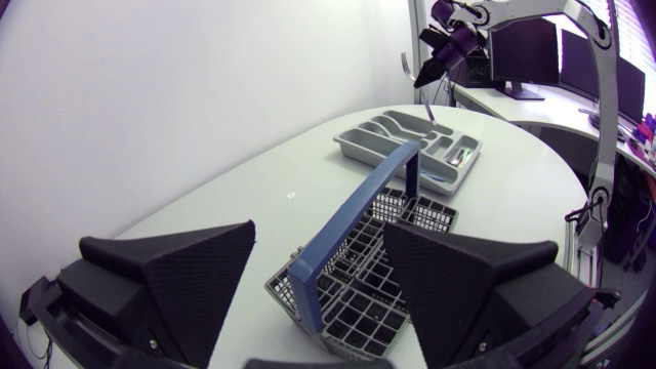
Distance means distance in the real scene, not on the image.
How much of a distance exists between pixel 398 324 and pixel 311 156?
559 mm

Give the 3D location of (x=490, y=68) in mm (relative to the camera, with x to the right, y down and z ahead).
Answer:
(905, -520, 892)

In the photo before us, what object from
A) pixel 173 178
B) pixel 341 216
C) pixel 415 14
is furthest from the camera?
pixel 415 14

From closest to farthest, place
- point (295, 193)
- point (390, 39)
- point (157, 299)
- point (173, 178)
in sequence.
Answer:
1. point (157, 299)
2. point (295, 193)
3. point (173, 178)
4. point (390, 39)

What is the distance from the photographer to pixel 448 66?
397 millimetres

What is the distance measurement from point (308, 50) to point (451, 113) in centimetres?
62.5

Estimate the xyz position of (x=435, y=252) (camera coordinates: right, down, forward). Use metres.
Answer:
(0.038, 0.028, 0.065)

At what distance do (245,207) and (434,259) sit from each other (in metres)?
0.523

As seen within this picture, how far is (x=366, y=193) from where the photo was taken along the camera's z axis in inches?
7.05

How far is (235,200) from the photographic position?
56.6 centimetres

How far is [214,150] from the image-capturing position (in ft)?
2.195

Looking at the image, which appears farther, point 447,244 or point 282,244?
point 282,244

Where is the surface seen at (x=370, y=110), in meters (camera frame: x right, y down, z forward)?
(0.226, -0.246, 0.967)

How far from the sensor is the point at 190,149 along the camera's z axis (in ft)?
2.013

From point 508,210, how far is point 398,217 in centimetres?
32.5

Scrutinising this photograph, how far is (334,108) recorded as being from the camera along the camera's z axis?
94.1cm

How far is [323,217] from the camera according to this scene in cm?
47.1

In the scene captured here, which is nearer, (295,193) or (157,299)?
(157,299)

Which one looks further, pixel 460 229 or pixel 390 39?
pixel 390 39

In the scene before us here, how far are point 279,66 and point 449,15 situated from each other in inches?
21.62

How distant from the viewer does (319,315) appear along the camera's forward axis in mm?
160

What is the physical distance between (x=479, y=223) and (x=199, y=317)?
47.9 centimetres

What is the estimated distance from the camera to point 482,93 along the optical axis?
1033 mm
